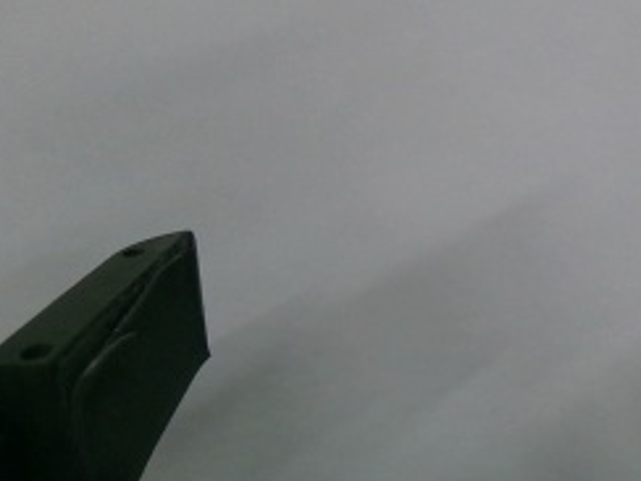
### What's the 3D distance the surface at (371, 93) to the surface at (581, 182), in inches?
2.6 inches.

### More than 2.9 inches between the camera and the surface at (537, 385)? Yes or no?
Yes.

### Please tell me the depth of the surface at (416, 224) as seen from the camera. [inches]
5.8 inches.

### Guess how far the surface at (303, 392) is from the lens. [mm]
130 millimeters.

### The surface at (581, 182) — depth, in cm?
15.3 centimeters.

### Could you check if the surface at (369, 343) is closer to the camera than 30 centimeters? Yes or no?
Yes.

